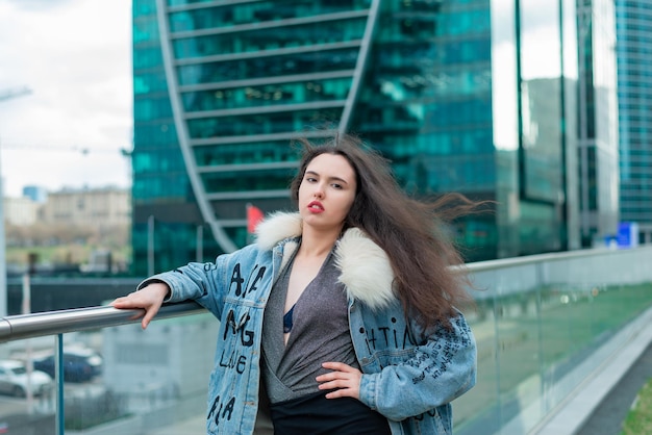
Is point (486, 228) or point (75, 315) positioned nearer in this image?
point (75, 315)

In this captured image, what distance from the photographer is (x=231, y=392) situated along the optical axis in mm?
2219

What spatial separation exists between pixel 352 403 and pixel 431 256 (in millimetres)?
483

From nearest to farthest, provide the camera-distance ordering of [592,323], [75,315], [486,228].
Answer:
[75,315] → [592,323] → [486,228]

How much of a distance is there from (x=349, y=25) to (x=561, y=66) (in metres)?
16.6

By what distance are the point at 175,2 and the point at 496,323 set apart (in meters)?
64.5

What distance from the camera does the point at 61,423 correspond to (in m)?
2.04

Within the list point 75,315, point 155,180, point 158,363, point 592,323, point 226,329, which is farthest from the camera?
point 155,180

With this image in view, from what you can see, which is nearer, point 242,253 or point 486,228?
point 242,253

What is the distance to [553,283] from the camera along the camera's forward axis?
21.8 feet

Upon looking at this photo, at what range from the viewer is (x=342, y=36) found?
61.2 meters

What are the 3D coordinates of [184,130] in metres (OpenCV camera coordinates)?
(-11.85, -7.30, 64.44)

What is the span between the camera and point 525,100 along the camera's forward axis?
51531 millimetres

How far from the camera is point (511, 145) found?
2042 inches

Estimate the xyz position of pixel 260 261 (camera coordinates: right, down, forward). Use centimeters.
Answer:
(-20, 14, 234)

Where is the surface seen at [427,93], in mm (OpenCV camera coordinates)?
(7387, -9054, 55812)

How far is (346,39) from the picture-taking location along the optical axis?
60781 mm

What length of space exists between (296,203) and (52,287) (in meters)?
75.4

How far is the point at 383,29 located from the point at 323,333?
58555 millimetres

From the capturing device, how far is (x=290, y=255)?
92.5 inches

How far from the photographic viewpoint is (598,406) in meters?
6.61

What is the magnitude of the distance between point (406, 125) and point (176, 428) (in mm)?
49167

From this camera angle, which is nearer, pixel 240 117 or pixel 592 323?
pixel 592 323
